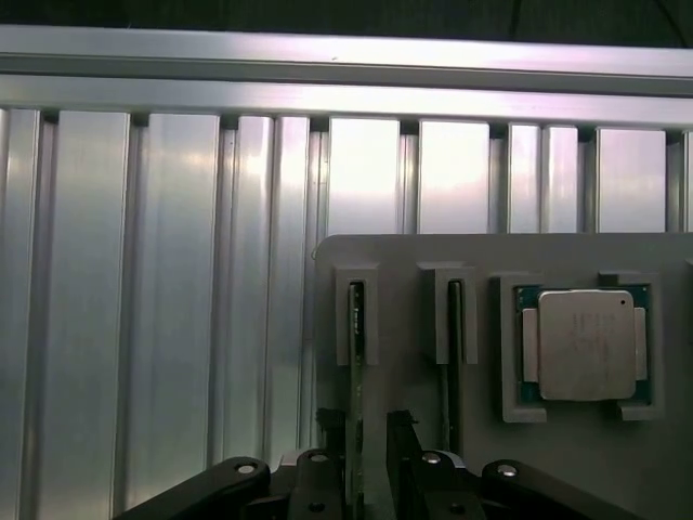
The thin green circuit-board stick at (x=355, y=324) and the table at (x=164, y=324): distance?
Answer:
8.8 cm
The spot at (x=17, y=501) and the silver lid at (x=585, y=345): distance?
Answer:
24.6 cm
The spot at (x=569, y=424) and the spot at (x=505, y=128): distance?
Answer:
13.1 cm
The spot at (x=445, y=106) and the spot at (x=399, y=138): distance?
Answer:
2.5 cm
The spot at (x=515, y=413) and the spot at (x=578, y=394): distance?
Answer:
2.5 cm
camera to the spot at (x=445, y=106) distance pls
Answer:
19.0 cm
